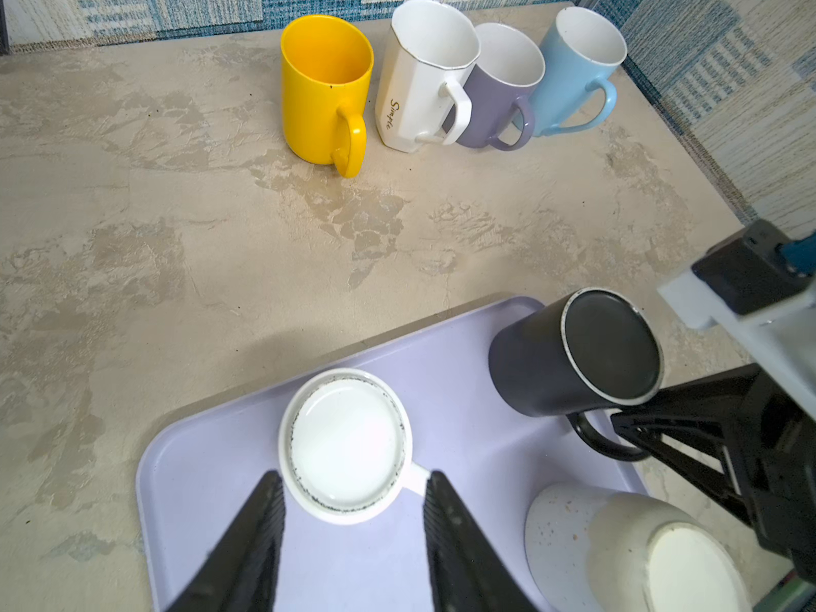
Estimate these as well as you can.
Reading the image from left to right, which do you come to first, the yellow mug at (328,54) or the blue mug at (566,92)? -> the yellow mug
If a cursor moved straight across the picture from right to left, would it pass the yellow mug at (328,54) before the blue mug at (566,92)? -> no
